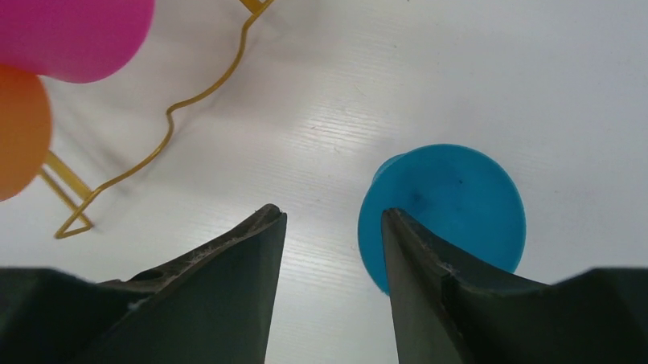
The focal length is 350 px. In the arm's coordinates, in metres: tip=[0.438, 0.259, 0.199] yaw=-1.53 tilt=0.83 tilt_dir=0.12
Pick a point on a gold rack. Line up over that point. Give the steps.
Gold rack: pixel (256, 6)
Where the gripper would land: (351, 179)
Gap right in the image ≈ -0.081 m
Gap up in the image ≈ 0.150 m
Image right, in the arm's axes = (cos(yaw), sin(yaw)) = (cos(-1.53), sin(-1.53)) = (0.041, -0.999)
Image up, in the arm's axes = (-sin(yaw), cos(yaw)) = (0.999, 0.041)
Move = gap right * image right + gap up * image up = -0.081 * (0.041, -0.999) + 0.150 * (0.999, 0.041) = (0.147, 0.087) m
New position = tip + move = (0.438, 0.259) + (0.147, 0.087) = (0.585, 0.346) m
Distance to move = sqrt(0.147^2 + 0.087^2) = 0.171 m
Already lined up (within 0.02 m)? 0.171 >= 0.02, so no
